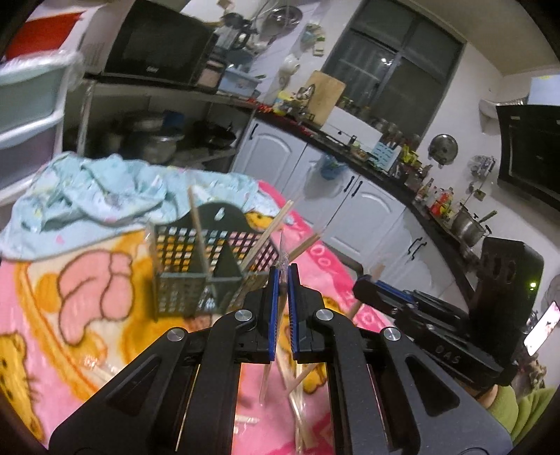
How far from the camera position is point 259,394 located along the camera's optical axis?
0.227 m

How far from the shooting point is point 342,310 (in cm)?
44.0

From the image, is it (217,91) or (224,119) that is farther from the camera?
(224,119)

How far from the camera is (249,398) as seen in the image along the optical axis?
216 mm

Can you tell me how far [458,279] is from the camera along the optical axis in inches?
22.59

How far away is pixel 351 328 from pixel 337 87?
201.4 centimetres

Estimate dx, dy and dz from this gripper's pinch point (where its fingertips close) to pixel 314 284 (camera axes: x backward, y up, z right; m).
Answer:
(-0.329, -0.100, 0.078)

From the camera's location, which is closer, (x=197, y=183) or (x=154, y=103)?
(x=197, y=183)

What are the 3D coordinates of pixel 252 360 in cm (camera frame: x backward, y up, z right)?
(-6.6, -4.9, -1.0)

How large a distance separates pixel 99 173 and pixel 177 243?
0.994 feet

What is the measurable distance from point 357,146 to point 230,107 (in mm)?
1050

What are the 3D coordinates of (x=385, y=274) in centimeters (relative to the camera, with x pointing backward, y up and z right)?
(-121.4, -32.0, 66.0)

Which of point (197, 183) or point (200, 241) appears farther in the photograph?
point (197, 183)

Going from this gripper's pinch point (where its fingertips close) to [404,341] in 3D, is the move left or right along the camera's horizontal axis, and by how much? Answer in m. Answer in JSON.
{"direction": "right", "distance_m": 0.045}

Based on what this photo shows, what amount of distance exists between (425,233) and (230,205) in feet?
3.600

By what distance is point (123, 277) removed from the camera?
26.7cm

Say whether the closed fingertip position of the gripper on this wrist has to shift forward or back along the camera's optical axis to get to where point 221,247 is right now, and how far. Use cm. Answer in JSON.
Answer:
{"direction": "forward", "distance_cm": 18.4}

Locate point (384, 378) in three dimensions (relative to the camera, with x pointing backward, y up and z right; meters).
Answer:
(-0.052, -0.052, 0.035)

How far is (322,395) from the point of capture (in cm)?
25.5

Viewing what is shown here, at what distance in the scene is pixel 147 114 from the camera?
2.483ft

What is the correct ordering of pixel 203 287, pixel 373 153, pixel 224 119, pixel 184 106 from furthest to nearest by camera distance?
pixel 373 153 > pixel 224 119 > pixel 184 106 > pixel 203 287

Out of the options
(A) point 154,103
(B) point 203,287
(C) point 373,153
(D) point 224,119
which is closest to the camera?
(B) point 203,287

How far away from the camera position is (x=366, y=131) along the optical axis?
168.8 centimetres

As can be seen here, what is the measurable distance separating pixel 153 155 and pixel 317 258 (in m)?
0.772

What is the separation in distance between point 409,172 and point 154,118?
189.0cm

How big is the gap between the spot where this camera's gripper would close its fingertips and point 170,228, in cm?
18.8

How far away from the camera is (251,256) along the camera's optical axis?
0.332 metres
